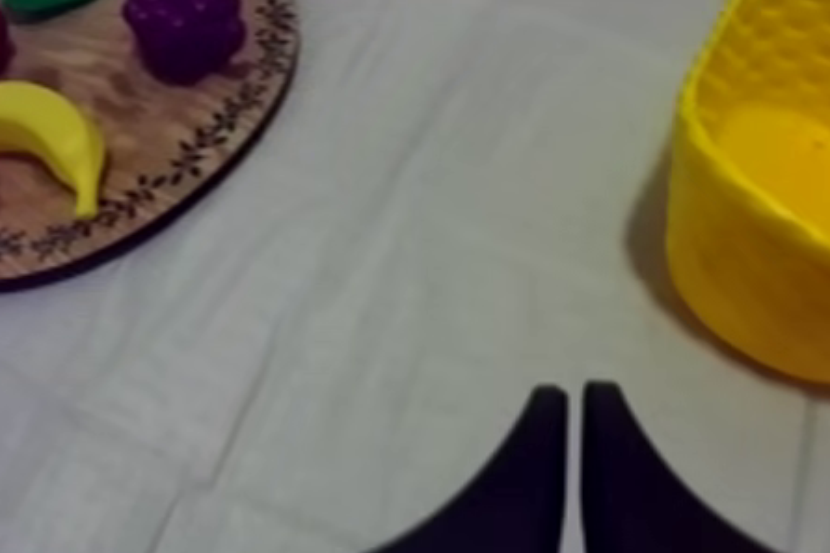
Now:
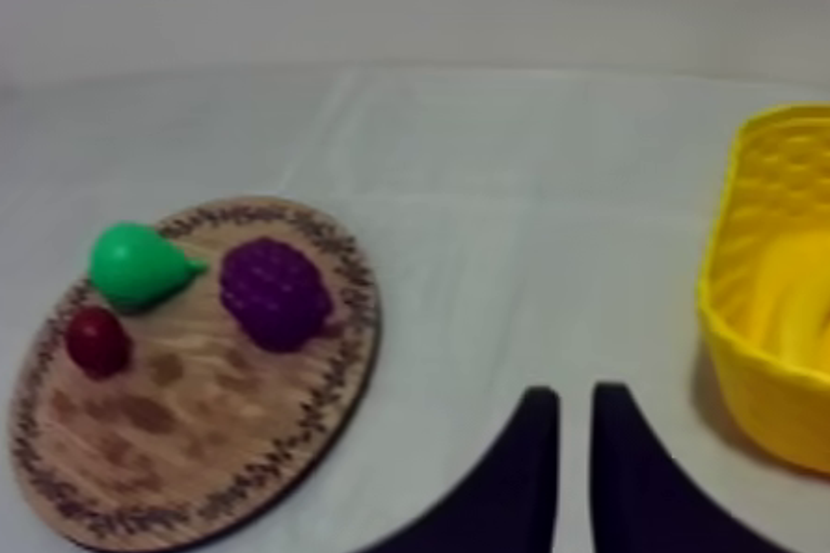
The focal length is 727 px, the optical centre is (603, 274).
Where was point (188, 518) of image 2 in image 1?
[19, 250]
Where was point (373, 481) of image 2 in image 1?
[238, 245]
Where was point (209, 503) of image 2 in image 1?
[46, 237]
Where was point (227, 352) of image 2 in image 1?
[114, 75]
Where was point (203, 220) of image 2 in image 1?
out of view
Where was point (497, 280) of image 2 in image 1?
[436, 62]
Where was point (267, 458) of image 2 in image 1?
[125, 195]
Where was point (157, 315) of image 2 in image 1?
[49, 27]
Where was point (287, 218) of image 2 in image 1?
out of view
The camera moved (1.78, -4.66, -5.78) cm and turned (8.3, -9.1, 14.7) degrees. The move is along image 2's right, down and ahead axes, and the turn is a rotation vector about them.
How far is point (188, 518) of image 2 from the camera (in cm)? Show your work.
In image 1: (19, 250)
Lens distortion: too large to triangulate
Depth ~ 34.3 cm
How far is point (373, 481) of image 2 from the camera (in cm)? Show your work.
In image 1: (238, 245)
Lens distortion: too large to triangulate
Depth ~ 37.4 cm
